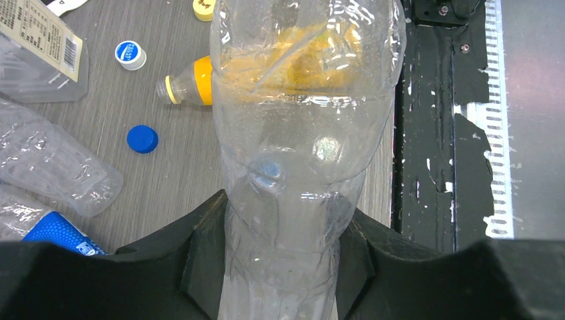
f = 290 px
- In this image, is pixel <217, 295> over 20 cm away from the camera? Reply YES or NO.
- NO
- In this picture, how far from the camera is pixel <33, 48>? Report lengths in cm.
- That's 25.3 cm.
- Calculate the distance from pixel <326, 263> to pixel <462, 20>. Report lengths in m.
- Roughly 0.395 m.
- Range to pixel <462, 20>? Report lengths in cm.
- Depth: 35.9 cm.
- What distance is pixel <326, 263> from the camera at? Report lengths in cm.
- Its depth is about 10.1 cm.
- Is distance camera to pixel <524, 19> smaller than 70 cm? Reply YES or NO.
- YES
